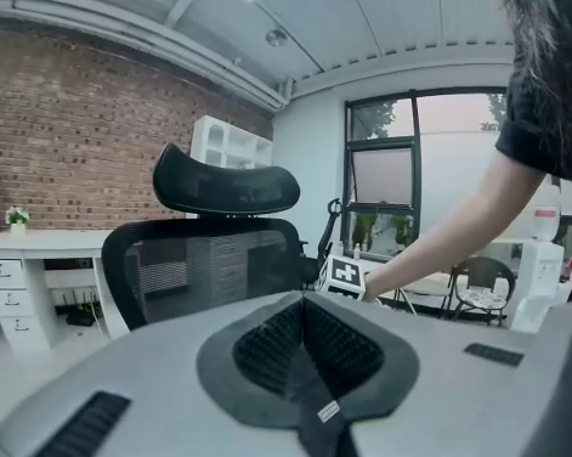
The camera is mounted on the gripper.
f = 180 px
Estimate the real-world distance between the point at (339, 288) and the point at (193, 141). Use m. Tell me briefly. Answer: approx 2.01 meters
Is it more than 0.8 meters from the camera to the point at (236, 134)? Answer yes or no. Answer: yes
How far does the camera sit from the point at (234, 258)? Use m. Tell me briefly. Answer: Roughly 0.49 meters.
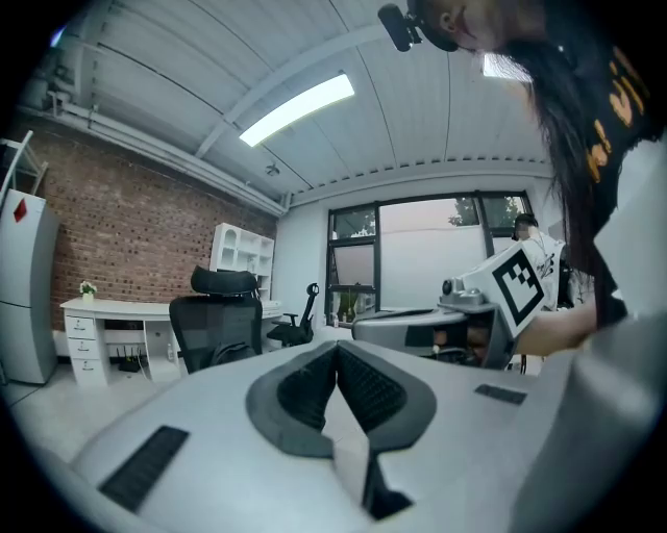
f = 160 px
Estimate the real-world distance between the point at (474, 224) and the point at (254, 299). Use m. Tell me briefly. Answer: approx 2.91 meters
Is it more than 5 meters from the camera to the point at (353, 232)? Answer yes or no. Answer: no
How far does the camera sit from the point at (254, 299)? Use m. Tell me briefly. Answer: Roughly 0.91 meters.
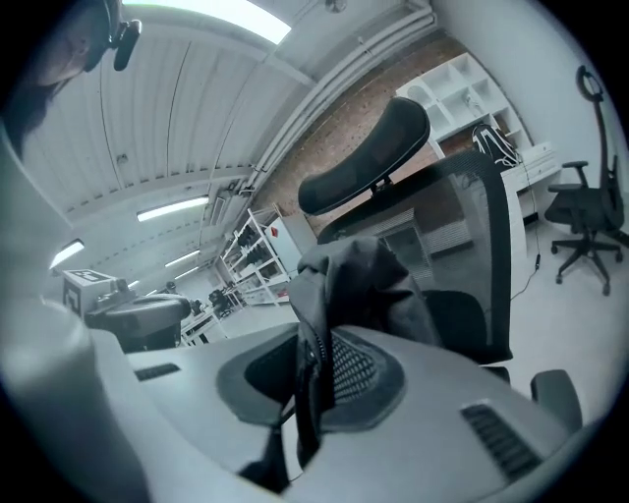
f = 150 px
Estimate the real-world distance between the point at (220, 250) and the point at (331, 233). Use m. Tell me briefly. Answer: approx 5.26 meters
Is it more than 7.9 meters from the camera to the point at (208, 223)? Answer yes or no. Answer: no
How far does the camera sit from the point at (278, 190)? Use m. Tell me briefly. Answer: Roughly 2.66 meters.
